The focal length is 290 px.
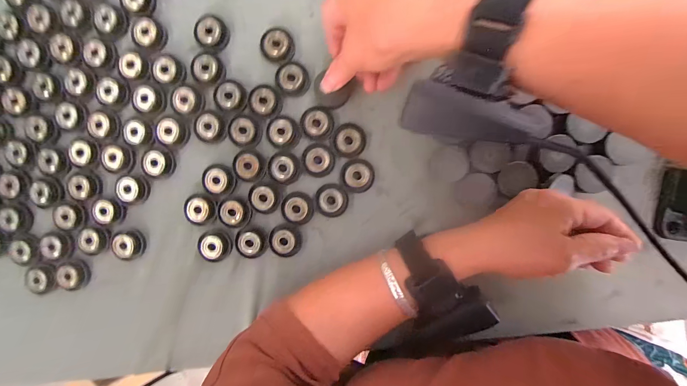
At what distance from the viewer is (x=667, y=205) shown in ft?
0.843

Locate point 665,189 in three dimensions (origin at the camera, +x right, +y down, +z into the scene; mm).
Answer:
(286, -3, 258)

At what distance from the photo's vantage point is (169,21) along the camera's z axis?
0.932ft

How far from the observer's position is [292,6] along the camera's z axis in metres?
0.277

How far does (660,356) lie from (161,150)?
1.885 ft

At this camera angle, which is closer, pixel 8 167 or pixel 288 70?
pixel 288 70

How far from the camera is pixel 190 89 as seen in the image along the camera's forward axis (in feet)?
0.910

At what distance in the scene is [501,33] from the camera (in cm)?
14.9

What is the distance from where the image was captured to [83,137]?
11.59 inches

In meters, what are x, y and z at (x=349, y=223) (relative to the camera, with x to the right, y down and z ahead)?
(0.006, 0.029, 0.282)

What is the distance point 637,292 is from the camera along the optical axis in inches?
10.61

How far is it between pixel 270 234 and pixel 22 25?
1.042 feet

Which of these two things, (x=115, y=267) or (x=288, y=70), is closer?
(x=288, y=70)

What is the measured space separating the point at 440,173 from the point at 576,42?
146mm

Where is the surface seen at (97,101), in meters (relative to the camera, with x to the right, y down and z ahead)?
(-0.248, -0.093, 0.293)

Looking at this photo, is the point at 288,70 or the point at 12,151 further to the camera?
the point at 12,151

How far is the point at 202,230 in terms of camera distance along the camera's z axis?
29.1 centimetres

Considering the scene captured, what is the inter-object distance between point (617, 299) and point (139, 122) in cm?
48.9

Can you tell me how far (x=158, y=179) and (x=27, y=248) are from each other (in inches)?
6.37

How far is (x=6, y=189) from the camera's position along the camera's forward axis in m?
0.293

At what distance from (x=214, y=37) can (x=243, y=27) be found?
1.12 inches
